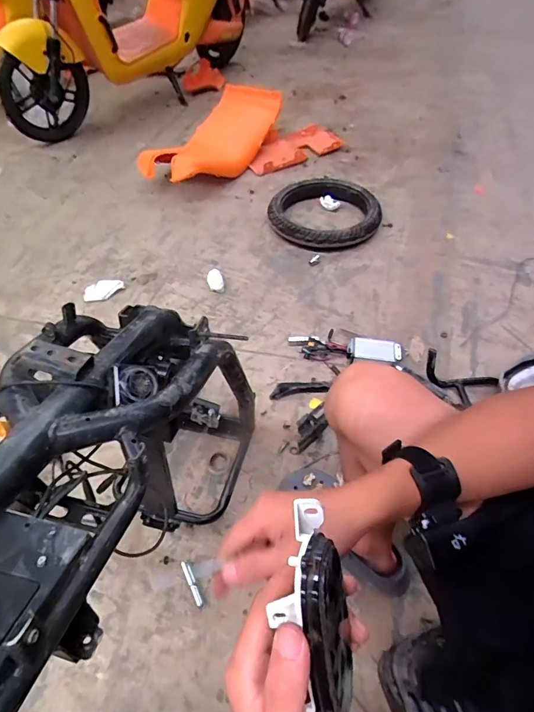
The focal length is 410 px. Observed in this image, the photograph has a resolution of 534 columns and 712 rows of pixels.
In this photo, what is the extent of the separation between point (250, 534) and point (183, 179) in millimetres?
1469

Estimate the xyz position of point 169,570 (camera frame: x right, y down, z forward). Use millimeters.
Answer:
(-178, 394, 735)

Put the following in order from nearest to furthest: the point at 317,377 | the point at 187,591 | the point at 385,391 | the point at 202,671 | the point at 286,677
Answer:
1. the point at 286,677
2. the point at 385,391
3. the point at 202,671
4. the point at 187,591
5. the point at 317,377

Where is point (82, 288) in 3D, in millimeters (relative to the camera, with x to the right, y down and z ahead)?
(-557, -202, 1240)

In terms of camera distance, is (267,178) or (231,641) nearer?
(231,641)

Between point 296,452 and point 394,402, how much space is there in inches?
19.19

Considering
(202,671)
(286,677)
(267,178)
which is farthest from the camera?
(267,178)

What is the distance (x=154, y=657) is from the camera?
2.103 ft

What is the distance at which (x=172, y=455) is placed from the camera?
882 millimetres

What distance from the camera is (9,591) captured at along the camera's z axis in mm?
253

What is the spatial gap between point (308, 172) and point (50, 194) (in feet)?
3.350

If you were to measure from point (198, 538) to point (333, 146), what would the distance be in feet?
5.595

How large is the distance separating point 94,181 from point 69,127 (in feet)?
1.634

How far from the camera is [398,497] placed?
333 mm

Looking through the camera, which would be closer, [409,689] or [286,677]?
[286,677]

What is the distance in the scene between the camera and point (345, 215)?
1.524 metres

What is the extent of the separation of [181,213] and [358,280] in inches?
26.18

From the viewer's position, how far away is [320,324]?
114.5 centimetres

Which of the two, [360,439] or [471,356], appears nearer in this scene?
[360,439]

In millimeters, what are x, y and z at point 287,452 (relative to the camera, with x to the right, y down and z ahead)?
(45, 209, 887)

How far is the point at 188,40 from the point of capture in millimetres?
2128

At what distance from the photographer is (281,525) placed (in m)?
0.322

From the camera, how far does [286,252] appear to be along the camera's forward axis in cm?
135.2
